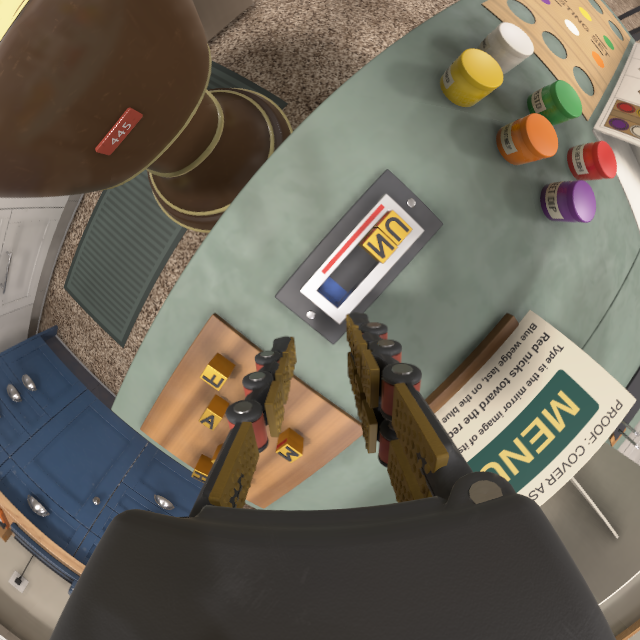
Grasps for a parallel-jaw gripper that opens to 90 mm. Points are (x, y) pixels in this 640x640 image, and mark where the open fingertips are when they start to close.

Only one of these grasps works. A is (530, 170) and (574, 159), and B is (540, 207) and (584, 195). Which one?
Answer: B

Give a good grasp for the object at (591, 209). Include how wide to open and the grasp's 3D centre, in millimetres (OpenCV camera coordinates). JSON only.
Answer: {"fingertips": [[559, 172], [567, 231]], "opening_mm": 64, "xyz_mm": [253, -122, 203]}

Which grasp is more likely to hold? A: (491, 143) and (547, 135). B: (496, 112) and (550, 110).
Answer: A

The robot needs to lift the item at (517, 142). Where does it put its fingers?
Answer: [[507, 112], [536, 171]]

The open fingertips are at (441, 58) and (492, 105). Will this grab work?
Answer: Yes

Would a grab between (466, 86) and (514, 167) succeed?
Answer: No

